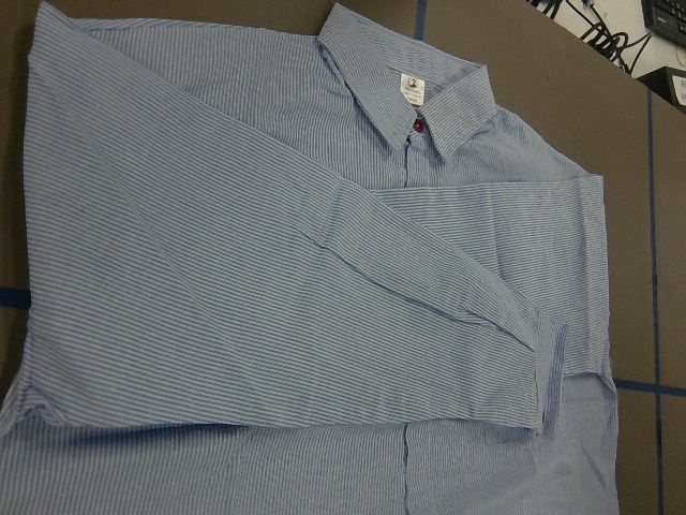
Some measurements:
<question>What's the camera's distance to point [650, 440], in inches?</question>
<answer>I'd say 22.4in.</answer>
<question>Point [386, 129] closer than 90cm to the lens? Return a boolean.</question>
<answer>true</answer>
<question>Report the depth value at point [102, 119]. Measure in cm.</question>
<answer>Maybe 29.5cm.</answer>
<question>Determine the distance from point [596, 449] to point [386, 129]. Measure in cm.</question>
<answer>About 39.0cm apart.</answer>
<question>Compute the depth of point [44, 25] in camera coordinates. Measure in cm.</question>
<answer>Depth: 28.5cm.</answer>
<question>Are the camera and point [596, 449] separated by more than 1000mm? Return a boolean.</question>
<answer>false</answer>
